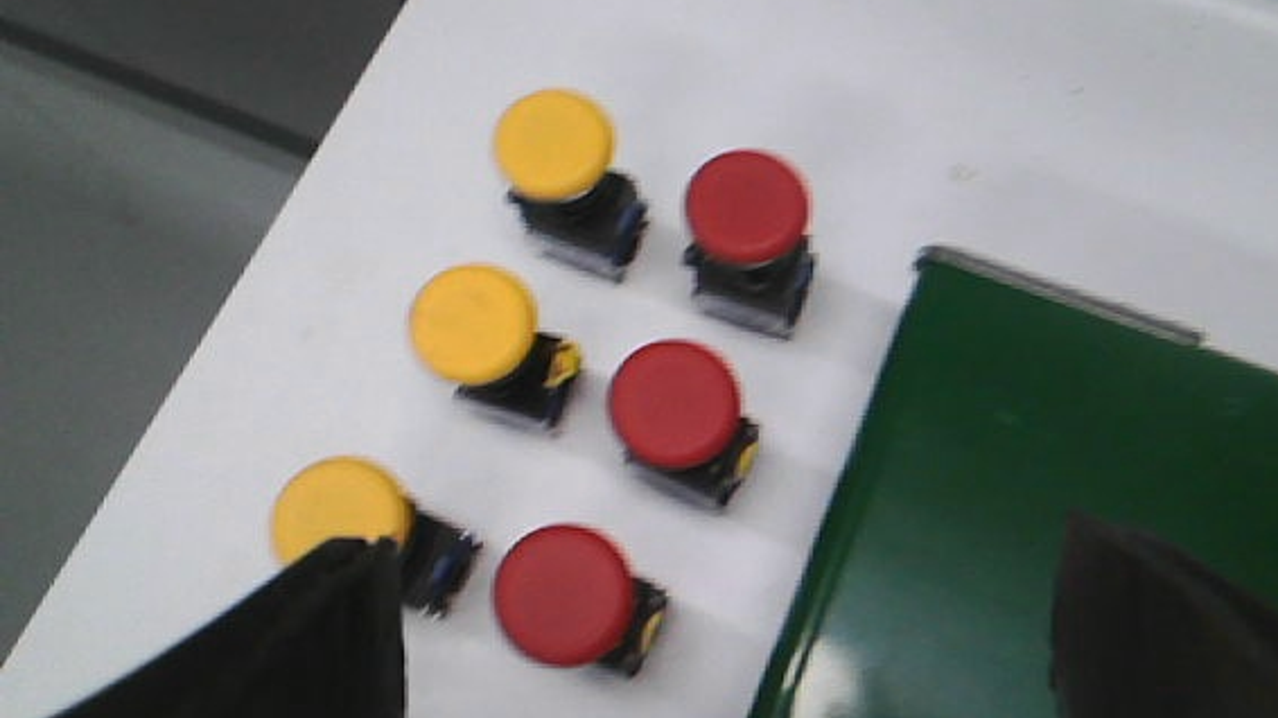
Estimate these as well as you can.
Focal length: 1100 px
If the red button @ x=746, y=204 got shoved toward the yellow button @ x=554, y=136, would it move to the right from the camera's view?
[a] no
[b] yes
a
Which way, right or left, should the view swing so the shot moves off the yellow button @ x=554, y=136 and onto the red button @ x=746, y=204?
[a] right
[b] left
a
